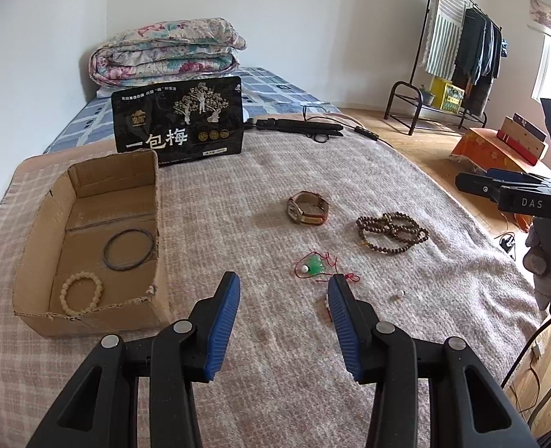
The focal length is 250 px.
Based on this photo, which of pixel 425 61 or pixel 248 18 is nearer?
pixel 248 18

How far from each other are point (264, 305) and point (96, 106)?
1.084 metres

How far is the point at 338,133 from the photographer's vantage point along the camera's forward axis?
1.899ft

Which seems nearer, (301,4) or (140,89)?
(140,89)

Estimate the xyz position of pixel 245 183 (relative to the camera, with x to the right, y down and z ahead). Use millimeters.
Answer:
(-48, -65, 398)

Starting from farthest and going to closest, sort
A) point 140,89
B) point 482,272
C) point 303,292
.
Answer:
1. point 140,89
2. point 482,272
3. point 303,292

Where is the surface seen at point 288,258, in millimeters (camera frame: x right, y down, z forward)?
(16, 41, 296)

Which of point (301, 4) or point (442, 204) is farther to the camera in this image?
point (301, 4)

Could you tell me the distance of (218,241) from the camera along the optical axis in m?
0.302

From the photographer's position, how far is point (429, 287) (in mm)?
279

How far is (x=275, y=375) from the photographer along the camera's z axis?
7.70 inches

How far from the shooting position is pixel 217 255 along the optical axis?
28.6 centimetres

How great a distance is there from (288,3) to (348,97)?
98.0cm

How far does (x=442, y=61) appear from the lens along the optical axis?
4.606 feet

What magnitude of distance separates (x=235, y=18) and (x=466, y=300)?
177.6 centimetres

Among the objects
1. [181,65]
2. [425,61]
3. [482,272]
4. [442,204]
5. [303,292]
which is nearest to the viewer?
[303,292]

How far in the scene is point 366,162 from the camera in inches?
19.52

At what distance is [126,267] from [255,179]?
0.809 ft

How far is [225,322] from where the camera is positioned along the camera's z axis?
9.2cm

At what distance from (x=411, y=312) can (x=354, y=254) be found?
10.5 cm

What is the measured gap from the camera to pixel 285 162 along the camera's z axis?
464mm

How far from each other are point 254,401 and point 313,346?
78mm

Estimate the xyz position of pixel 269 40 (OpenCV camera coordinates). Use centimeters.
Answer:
(-4.8, -124.3, 137.9)
